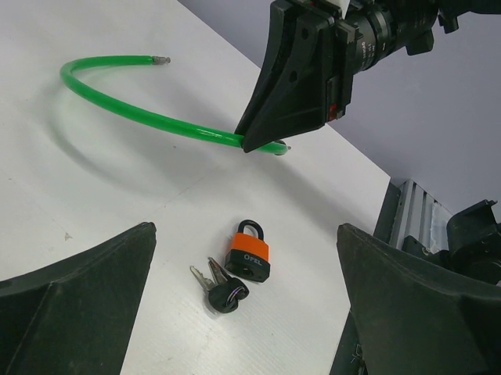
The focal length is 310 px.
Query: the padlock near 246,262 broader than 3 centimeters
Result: Yes
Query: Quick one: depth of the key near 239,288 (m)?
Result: Approximately 0.284 meters.
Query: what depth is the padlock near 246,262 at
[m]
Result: 0.302 meters.
